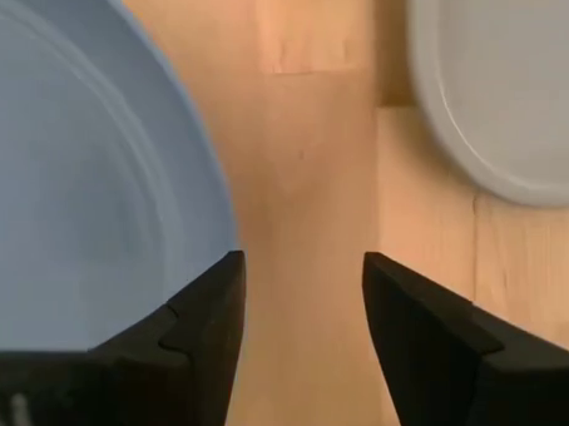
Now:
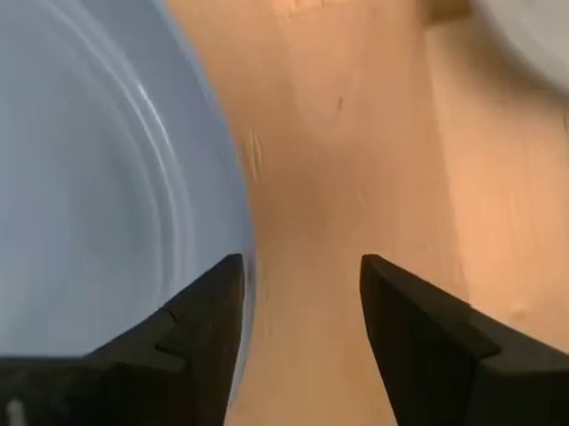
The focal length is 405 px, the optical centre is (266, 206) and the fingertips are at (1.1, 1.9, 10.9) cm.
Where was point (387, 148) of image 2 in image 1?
[335, 199]
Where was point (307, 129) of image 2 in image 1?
[272, 172]
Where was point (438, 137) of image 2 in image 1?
[375, 196]
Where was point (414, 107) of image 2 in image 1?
[360, 169]
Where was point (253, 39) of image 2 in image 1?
[240, 87]
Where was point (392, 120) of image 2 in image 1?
[342, 177]
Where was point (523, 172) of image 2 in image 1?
[437, 237]
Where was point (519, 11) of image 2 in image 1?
[448, 113]
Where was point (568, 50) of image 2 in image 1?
[480, 150]
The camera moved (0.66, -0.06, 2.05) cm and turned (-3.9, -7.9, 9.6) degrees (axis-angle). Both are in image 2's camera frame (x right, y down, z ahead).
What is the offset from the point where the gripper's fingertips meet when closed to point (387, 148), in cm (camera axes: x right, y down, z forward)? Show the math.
Match in image 1: (335, 199)
Lens distortion: small
With the camera's turn undone = (335, 199) rotated by (3.9, 7.9, -9.6) degrees = (390, 154)
Shift in y = 154 - 148 = 6 px, too small to triangulate
Depth by eye: about 14.0 cm
Right of the camera = (x - centre x) * depth / focal length = (387 - 266) * 14.0 / 405 = 4.2 cm
Down from the camera = (y - centre y) * depth / focal length = (148 - 206) * 14.0 / 405 = -2.0 cm
From the fingertips = (right, down, depth) - fingertips = (4.2, -2.0, 14.0) - (1.1, 1.9, 10.9) = (3.1, -3.9, 3.1) cm
Is that point where the fingertips would close? no
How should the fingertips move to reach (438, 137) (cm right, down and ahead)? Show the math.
Match in image 1: (375, 196)
Lens distortion: small
With the camera's turn undone = (375, 196) rotated by (3.9, 7.9, -9.6) degrees = (432, 143)
Shift in x = 432 - 438 = -6 px, too small to triangulate
Depth by eye: about 14.0 cm
Right of the camera = (x - centre x) * depth / focal length = (438 - 266) * 14.0 / 405 = 5.9 cm
Down from the camera = (y - centre y) * depth / focal length = (137 - 206) * 14.0 / 405 = -2.4 cm
From the fingertips = (right, down, depth) - fingertips = (5.9, -2.4, 14.0) - (1.1, 1.9, 10.9) = (4.8, -4.3, 3.1) cm
Is that point where the fingertips would close? no
